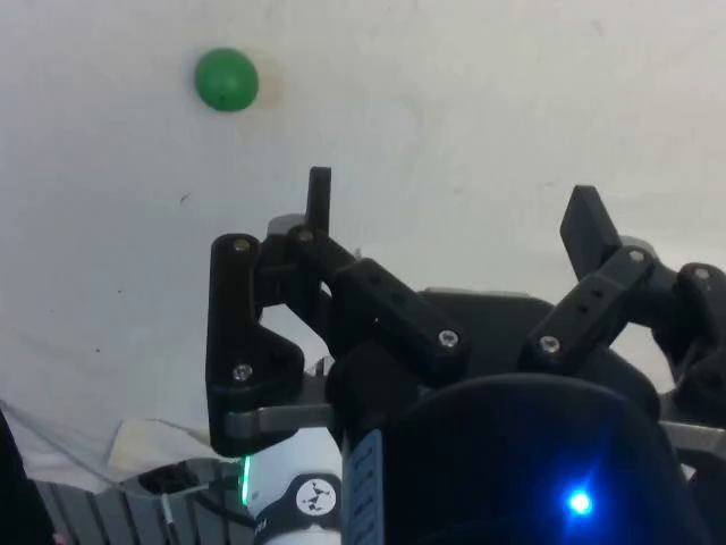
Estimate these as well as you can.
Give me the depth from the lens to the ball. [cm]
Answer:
47.1 centimeters
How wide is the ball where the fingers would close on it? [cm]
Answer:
4.4 centimeters
